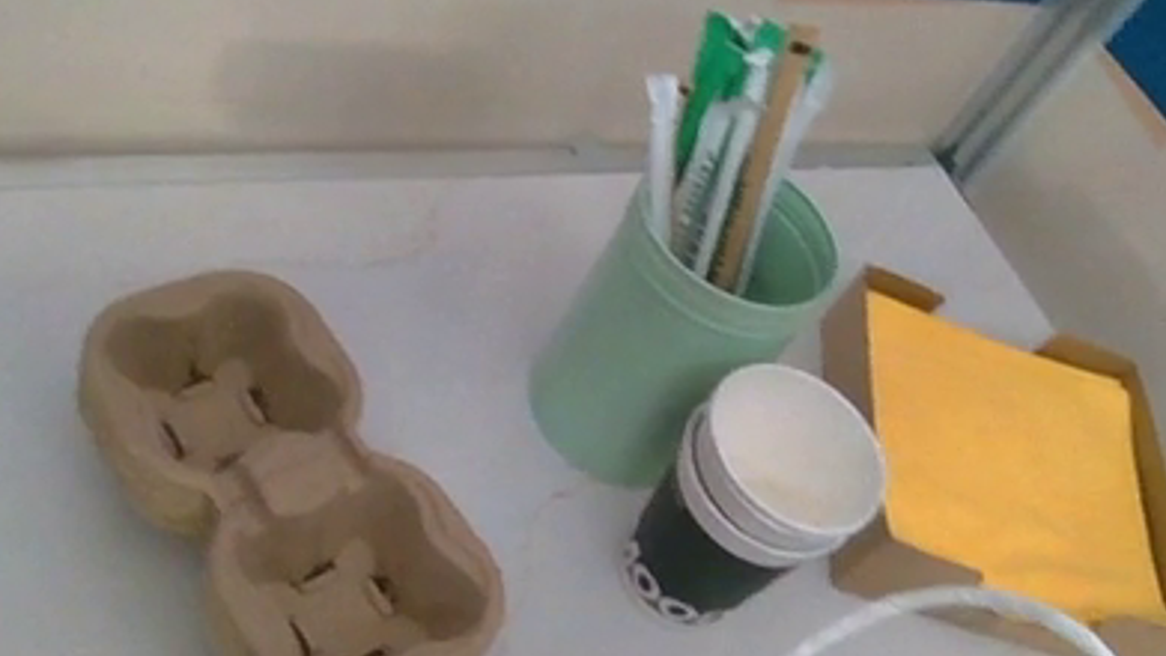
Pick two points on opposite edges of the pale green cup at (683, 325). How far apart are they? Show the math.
Actual span ≈ 8.3 cm
Edges: (606, 248), (730, 372)
Span in pixels = √((730 − 606)² + (372 − 248)²) = 175 px
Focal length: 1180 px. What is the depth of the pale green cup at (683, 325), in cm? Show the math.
Depth = focal length × actual span / span in pixels = 1180 × 8.3 / 175 = 56.0 cm
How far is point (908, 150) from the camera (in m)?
0.975
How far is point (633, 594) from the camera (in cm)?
59.5
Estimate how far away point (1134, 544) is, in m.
0.697
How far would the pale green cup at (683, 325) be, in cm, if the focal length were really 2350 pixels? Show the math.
Depth = focal length × actual span / span in pixels = 2350 × 8.3 / 175 = 111.5 cm
